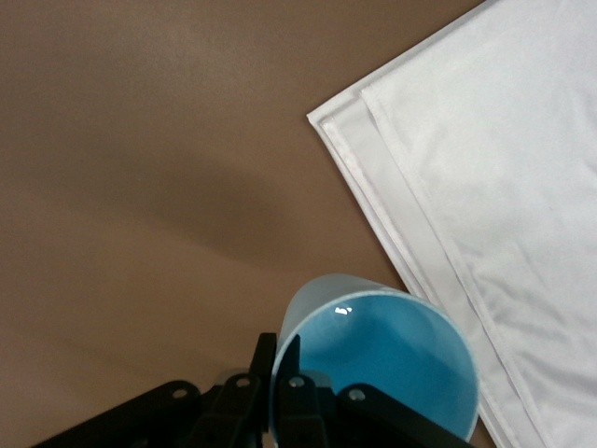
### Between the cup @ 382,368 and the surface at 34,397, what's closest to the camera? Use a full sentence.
Of the cup @ 382,368 and the surface at 34,397, nearest the camera position is the cup @ 382,368.

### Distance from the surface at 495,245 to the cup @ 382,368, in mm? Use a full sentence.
The 3D distance between the cup @ 382,368 and the surface at 495,245 comes to 207 millimeters.

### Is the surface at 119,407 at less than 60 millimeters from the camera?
No

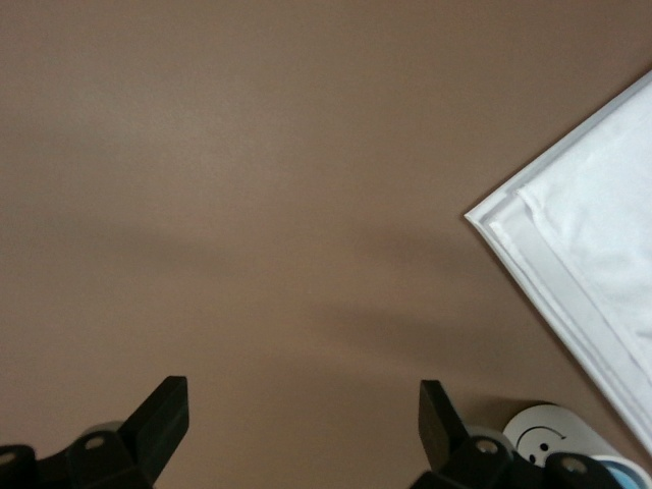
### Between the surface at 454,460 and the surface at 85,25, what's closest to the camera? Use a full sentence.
Of the surface at 454,460 and the surface at 85,25, nearest the camera position is the surface at 454,460.

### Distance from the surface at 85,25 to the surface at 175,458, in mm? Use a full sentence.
The 3D distance between the surface at 175,458 and the surface at 85,25 comes to 430 millimeters.

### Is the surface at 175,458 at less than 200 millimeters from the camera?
No

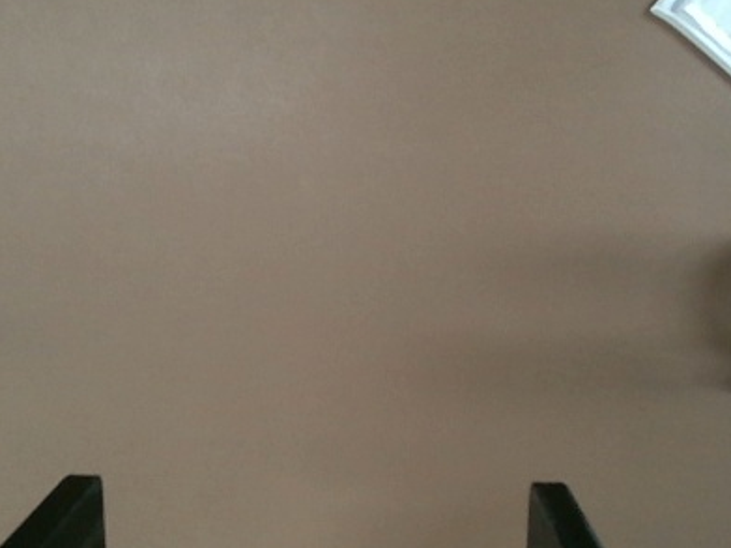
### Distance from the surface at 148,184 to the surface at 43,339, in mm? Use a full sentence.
The 3D distance between the surface at 43,339 and the surface at 148,184 comes to 144 millimeters.

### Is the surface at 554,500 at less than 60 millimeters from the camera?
No

